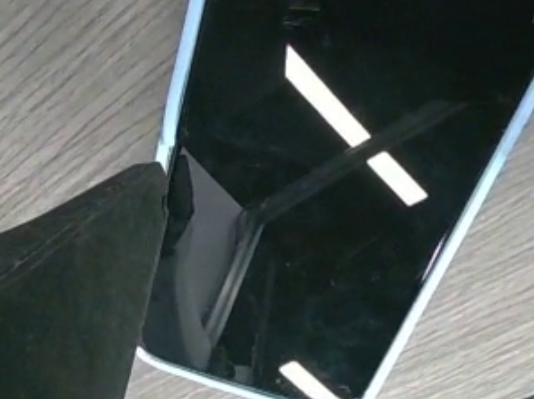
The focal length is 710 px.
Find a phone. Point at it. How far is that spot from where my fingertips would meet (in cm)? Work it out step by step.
Where the fingertips would meet: pixel (350, 194), depth ≈ 14.9 cm
Phone: pixel (374, 38), depth ≈ 14.6 cm
Forward = object depth − fingertip depth = 14.6 − 14.9 = -0.3 cm
Right of the fingertips ≈ 0.5 cm
Down from the fingertips ≈ -3.2 cm
Total distance = √(forward² + right² + down²) = √((-0.3)² + 0.5² + (-3.2)²) = 3.3 cm
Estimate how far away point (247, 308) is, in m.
0.19
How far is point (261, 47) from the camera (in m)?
0.15
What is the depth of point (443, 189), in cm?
16.4
